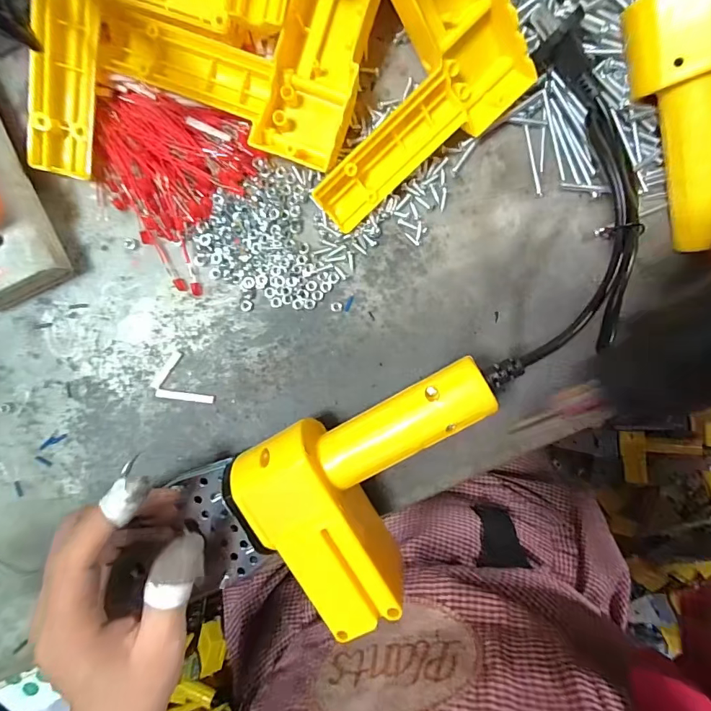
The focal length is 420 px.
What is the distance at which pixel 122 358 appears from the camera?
0.890 ft

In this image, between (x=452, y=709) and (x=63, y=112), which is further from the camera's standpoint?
(x=63, y=112)

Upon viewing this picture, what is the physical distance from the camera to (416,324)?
0.28 meters

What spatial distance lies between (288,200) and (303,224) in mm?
17

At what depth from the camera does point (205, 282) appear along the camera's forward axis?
271 mm

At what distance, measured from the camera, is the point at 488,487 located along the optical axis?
44.4cm

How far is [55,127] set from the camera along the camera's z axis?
252 millimetres

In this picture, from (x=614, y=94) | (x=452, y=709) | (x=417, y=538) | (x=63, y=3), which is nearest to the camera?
(x=452, y=709)

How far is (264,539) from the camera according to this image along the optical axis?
0.22 m

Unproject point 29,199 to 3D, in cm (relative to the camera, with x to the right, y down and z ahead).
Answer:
(-19.2, -9.2, 25.0)

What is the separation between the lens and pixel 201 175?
0.848 feet

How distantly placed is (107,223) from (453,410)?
24.2 cm

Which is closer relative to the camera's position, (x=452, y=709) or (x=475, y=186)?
(x=452, y=709)

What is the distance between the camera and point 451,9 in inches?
9.11

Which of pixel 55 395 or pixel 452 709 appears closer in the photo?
pixel 452 709

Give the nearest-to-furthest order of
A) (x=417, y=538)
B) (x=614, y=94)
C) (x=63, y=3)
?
(x=63, y=3), (x=614, y=94), (x=417, y=538)

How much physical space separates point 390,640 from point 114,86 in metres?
0.39

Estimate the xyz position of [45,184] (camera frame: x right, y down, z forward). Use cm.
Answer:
(-19.4, -10.6, 26.4)

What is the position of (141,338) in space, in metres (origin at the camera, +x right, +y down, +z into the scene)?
(-0.137, -0.011, 0.271)

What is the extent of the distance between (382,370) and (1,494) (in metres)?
0.26

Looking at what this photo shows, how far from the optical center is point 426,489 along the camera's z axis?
279 millimetres

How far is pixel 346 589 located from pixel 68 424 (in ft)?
0.66

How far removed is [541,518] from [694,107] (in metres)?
0.35
